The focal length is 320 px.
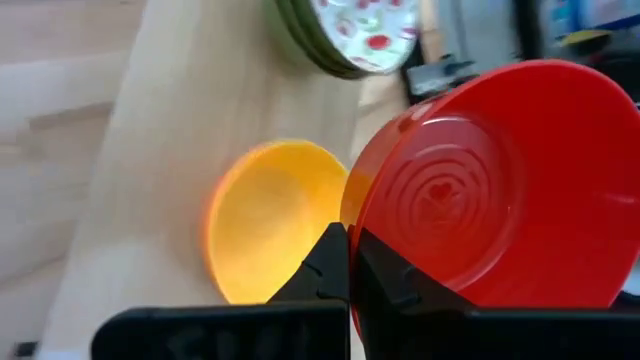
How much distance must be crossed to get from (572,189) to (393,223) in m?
0.079

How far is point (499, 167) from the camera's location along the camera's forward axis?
141 mm

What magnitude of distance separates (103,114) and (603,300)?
0.394 metres

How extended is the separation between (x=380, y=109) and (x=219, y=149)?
42.2cm

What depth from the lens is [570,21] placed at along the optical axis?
699 millimetres

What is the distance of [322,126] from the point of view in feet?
1.026

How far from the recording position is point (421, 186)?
5.33 inches

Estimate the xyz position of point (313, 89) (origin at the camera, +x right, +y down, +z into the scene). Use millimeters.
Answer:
(-9, -88, 305)

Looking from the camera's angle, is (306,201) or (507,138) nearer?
(507,138)

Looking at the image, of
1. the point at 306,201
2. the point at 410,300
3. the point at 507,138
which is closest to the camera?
the point at 410,300

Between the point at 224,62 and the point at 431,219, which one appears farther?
the point at 224,62

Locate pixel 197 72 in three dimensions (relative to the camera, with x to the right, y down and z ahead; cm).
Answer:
(-8.9, -7.9, 22.9)

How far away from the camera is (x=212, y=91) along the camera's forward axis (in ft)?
0.778

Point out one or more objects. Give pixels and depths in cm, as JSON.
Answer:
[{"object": "red bowl", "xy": [491, 190], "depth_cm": 14.4}]

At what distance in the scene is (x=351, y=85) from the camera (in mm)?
340

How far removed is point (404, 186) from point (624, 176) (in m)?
0.085

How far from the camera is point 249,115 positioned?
259 mm

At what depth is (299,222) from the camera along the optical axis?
0.268 metres
